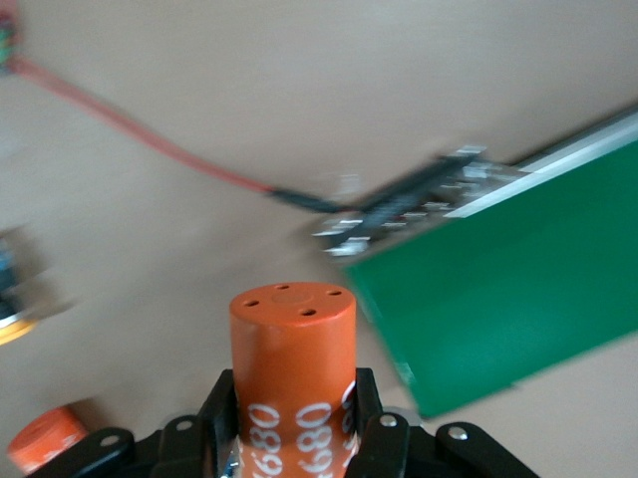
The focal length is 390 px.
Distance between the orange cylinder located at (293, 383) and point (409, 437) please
3.8 centimetres
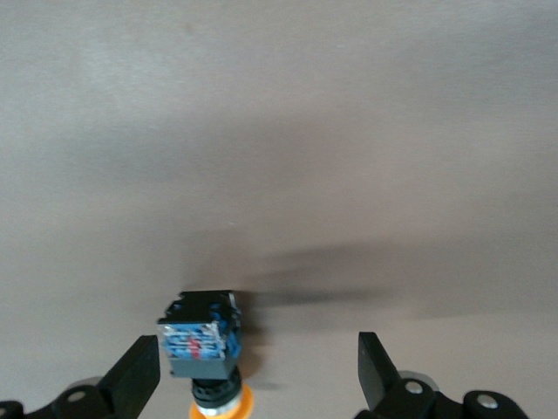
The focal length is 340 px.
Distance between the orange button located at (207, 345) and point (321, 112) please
12.2 centimetres
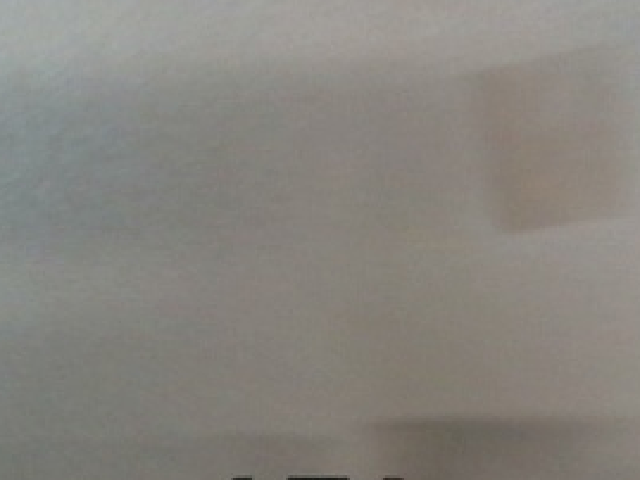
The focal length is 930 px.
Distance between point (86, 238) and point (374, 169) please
5.6 centimetres
